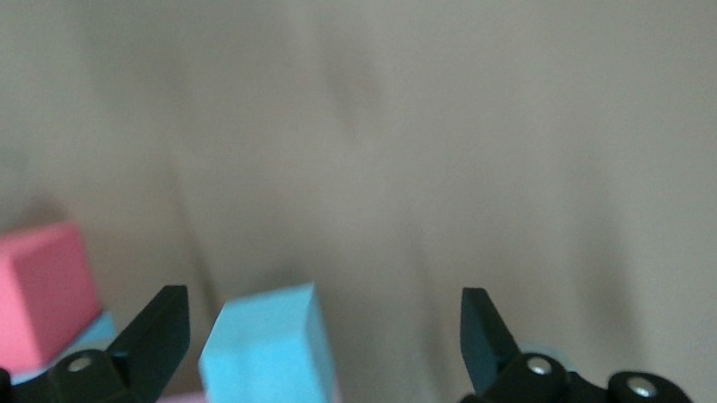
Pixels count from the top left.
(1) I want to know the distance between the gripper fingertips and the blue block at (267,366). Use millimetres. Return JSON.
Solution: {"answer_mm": 82}
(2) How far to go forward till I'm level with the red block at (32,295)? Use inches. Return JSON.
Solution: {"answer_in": 2.9}
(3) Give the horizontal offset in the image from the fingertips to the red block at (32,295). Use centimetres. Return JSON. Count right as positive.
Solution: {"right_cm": -15.9}
